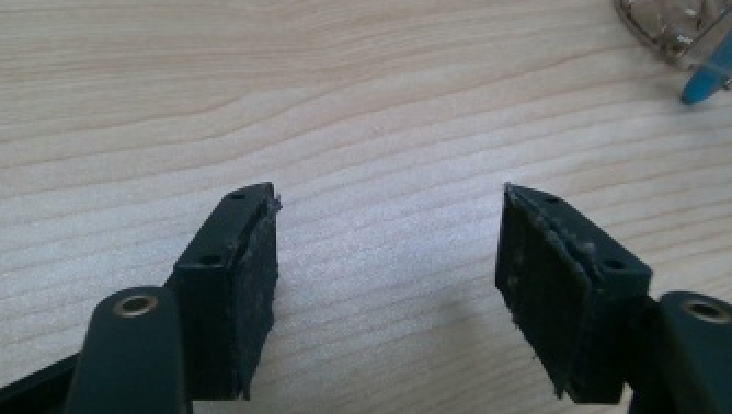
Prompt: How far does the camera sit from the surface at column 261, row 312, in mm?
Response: 83 mm.

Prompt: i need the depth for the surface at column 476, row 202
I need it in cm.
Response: Roughly 13 cm.

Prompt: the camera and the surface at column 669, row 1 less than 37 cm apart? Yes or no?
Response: yes

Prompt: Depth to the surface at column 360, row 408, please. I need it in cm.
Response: Roughly 10 cm from the viewpoint.

